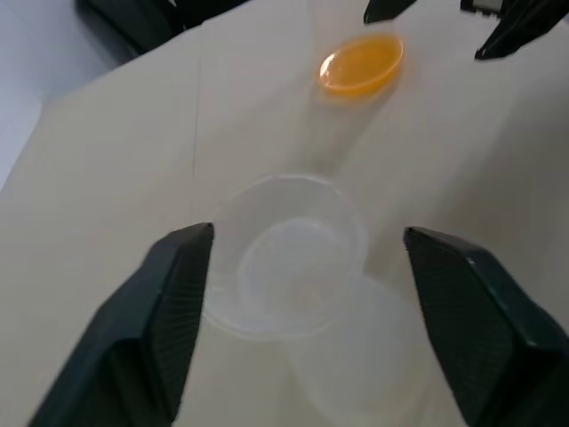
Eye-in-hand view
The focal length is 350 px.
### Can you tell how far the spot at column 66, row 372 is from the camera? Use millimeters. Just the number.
57

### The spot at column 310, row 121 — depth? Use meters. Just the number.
0.375

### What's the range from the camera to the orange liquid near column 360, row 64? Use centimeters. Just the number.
39.0

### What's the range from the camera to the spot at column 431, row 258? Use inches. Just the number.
3.5

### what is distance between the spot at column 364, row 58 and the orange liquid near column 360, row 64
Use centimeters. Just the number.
1.0

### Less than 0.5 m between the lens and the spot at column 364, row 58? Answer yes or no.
Yes

